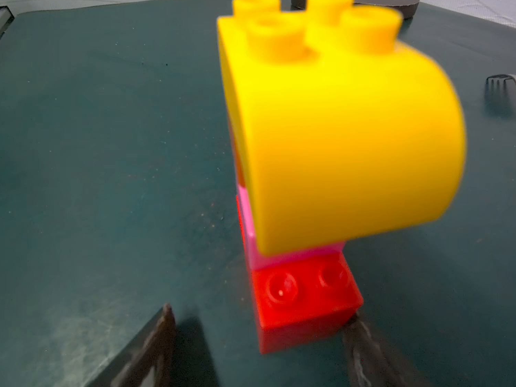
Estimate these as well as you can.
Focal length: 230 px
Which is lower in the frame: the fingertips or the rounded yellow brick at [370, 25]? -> The fingertips are lower in the frame.
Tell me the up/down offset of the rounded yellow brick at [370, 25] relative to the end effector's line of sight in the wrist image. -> That's 3.7 in up, gripper frame.
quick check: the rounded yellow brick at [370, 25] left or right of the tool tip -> Going by the photo, right.
